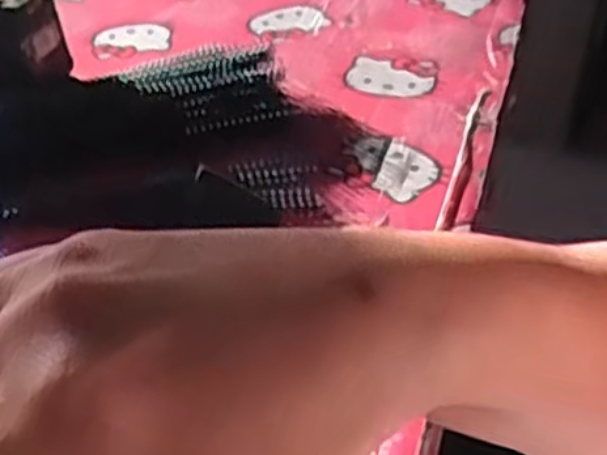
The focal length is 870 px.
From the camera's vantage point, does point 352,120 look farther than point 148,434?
Yes

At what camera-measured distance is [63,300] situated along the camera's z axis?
16.5 cm

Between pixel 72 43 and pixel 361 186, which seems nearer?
pixel 361 186

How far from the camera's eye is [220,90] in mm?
722

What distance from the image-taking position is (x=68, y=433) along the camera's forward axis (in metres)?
0.154

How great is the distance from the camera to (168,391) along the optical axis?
160 millimetres

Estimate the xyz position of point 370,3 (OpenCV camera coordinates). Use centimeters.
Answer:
(6.8, -23.0, 90.9)

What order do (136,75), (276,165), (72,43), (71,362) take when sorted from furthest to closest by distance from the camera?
1. (72,43)
2. (136,75)
3. (276,165)
4. (71,362)

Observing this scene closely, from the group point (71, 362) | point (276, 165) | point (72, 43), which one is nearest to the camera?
point (71, 362)

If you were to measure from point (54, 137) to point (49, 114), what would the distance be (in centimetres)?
2.2

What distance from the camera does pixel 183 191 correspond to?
23.92 inches

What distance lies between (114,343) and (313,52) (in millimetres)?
711

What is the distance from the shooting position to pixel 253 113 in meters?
0.701

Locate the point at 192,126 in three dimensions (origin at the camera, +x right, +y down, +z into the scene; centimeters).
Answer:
(-8.8, -8.1, 69.3)

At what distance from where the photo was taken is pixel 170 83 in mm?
721

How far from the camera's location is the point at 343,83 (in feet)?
2.596

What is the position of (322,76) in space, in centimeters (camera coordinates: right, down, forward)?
(1.6, -13.6, 79.4)

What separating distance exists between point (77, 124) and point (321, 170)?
21.5 cm

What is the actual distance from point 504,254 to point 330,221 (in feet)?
1.352

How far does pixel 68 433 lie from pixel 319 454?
50 millimetres

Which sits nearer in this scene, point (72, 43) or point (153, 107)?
point (153, 107)

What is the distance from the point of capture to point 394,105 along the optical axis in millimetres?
765

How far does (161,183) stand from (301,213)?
0.104 metres
